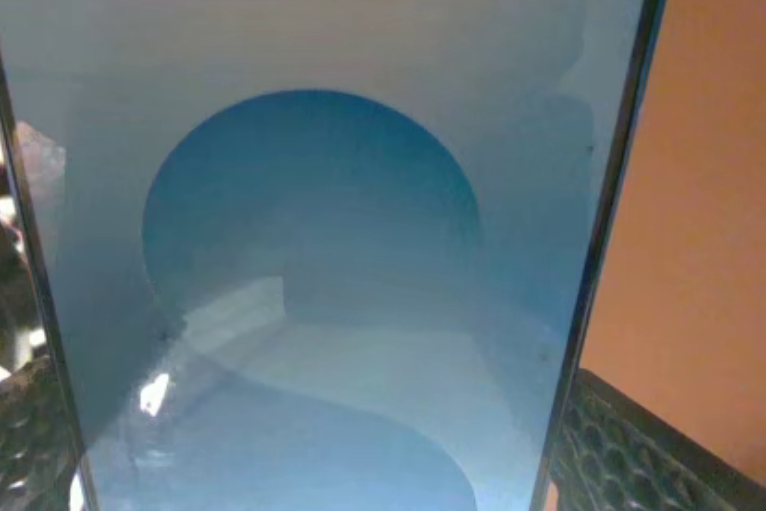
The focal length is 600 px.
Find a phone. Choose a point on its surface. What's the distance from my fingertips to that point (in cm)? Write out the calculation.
Where the fingertips would meet: pixel (319, 397), depth: about 9.5 cm
Phone: pixel (317, 37), depth: about 6.8 cm
Ahead = object depth - fingertip depth = 6.8 - 9.5 = -2.7 cm
Right of the fingertips: about 0.0 cm
Down from the fingertips: about -5.0 cm
Total distance = sqrt(ahead^2 + right^2 + down^2) = sqrt((-2.7)^2 + 0.0^2 + (-5.0)^2) = 5.7 cm
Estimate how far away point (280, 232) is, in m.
0.078
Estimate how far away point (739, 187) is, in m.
0.732
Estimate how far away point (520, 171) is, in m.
0.073
